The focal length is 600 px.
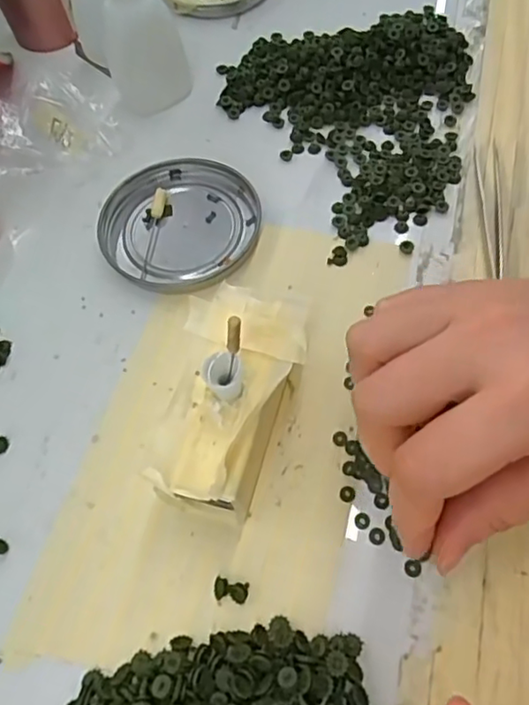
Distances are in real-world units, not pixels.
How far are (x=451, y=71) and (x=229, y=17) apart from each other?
0.519 ft

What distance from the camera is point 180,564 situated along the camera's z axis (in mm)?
241

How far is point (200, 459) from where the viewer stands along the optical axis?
0.730 ft

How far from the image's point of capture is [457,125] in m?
0.32

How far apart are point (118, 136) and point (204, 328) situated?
0.518 ft

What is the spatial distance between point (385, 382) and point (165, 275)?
0.14 meters

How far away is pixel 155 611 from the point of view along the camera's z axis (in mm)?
234

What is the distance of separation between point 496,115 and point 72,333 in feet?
0.82

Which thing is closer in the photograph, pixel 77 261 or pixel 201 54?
pixel 77 261

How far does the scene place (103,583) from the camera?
0.789 feet

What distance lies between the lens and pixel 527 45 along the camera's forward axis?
33.8 cm

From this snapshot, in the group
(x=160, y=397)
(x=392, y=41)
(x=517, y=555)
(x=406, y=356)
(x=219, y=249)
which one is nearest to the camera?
(x=406, y=356)

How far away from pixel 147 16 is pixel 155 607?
0.28m

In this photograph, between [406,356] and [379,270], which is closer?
[406,356]

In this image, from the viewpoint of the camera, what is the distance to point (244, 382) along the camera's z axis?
0.23m

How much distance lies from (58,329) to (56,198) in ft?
0.26

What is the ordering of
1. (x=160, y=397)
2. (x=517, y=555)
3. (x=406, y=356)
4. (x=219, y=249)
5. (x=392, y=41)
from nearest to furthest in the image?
(x=406, y=356) → (x=517, y=555) → (x=160, y=397) → (x=219, y=249) → (x=392, y=41)

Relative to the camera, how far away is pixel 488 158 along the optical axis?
30.3cm

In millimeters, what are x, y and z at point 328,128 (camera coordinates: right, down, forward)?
(37, -128, 328)

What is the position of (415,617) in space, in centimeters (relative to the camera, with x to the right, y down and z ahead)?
(5.4, 9.2, 22.5)

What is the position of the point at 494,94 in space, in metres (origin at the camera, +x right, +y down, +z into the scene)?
(0.132, -0.148, 0.320)

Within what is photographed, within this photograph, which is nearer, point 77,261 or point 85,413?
point 85,413

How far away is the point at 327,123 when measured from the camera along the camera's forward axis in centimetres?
32.8
